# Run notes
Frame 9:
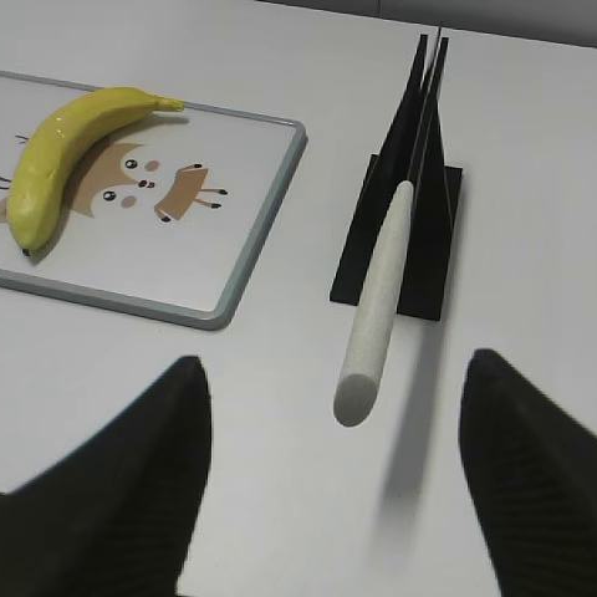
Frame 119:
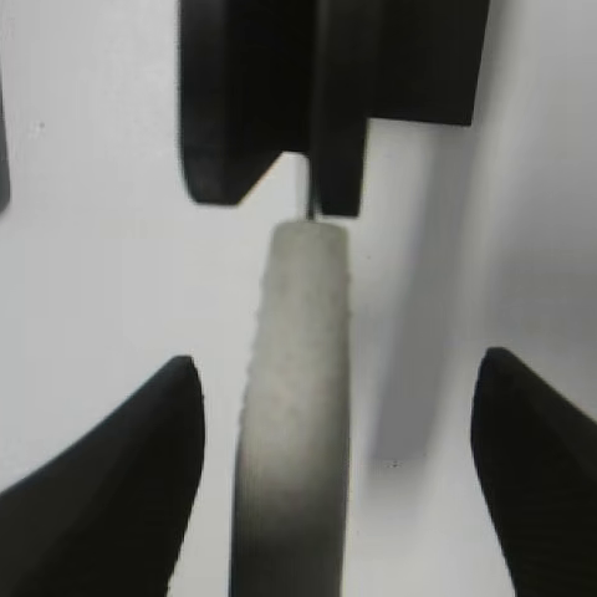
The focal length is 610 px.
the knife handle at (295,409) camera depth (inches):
3.1
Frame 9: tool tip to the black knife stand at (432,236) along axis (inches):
12.5
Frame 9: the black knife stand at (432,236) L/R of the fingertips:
right
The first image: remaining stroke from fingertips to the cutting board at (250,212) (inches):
13.4
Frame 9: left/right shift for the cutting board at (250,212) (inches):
2.4 to the left
